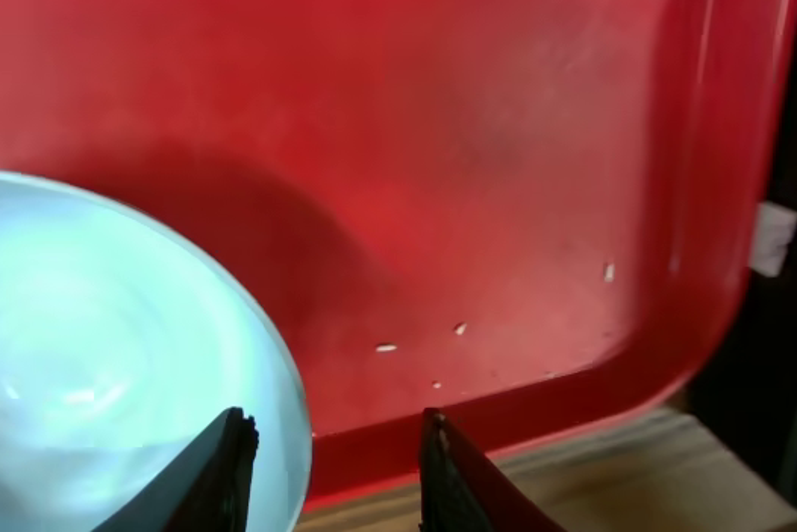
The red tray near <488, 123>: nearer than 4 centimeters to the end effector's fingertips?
no
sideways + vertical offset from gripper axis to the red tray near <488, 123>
right: 4.4 centimeters and up: 4.6 centimeters
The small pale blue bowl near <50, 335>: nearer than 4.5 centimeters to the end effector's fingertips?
no
